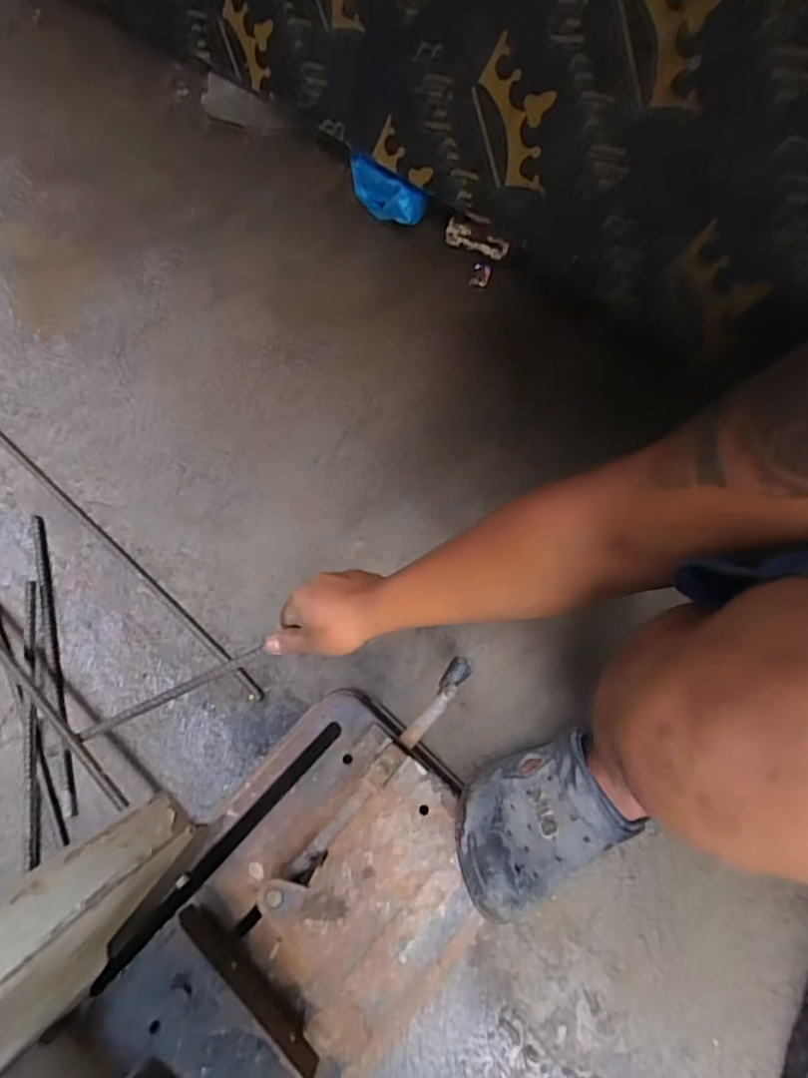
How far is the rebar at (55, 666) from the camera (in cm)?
71.5
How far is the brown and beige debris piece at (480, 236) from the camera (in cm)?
85.2
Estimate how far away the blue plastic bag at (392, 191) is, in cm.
85.5
